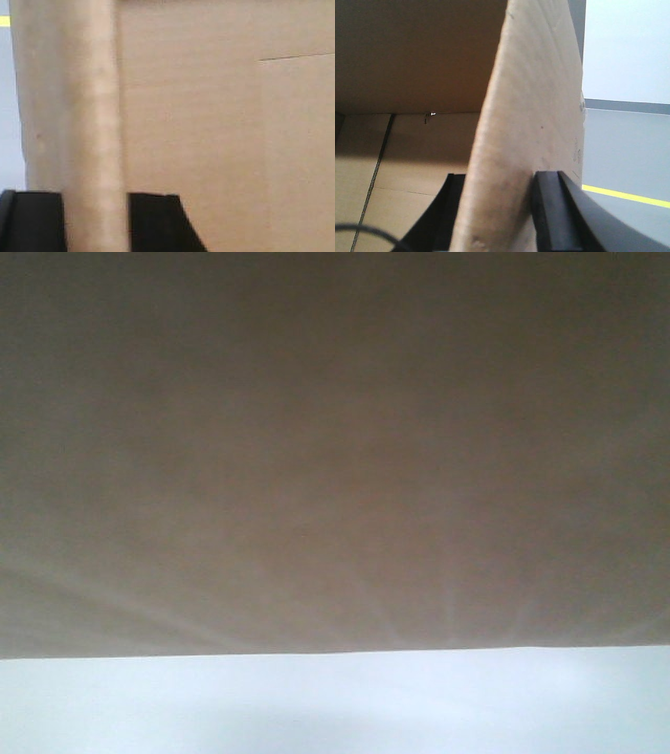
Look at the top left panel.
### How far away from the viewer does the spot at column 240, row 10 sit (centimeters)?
It's about 33.5 centimeters away.

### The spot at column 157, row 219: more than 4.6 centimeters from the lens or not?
Yes.

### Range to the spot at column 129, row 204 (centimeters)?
10.5 centimeters.

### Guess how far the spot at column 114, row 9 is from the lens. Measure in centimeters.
Maybe 8.9 centimeters.

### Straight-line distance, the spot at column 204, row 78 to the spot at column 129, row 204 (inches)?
Somewhere around 8.5 inches.

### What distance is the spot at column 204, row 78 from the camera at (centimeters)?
The depth is 31.5 centimeters.

